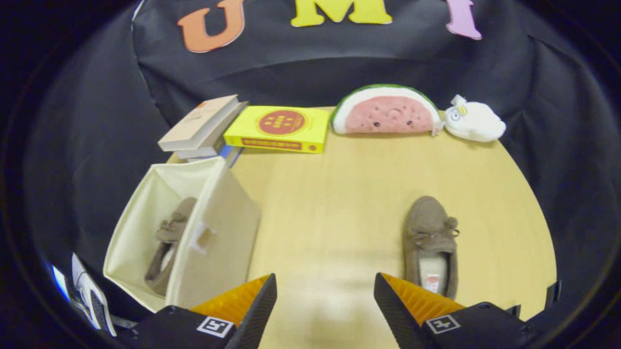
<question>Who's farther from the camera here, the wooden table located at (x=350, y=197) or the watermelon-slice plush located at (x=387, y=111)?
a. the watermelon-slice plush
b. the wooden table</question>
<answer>a</answer>
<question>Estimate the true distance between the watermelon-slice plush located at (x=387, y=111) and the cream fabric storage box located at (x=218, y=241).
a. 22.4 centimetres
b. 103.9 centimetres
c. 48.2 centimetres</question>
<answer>c</answer>
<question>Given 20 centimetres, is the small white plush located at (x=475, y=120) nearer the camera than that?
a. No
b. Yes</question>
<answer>a</answer>
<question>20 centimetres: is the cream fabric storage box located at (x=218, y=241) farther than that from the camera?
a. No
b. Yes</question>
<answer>b</answer>
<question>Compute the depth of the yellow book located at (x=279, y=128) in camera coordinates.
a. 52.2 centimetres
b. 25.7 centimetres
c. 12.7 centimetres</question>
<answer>a</answer>
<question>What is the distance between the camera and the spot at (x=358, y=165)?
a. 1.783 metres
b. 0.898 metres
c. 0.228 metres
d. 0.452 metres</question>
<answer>d</answer>
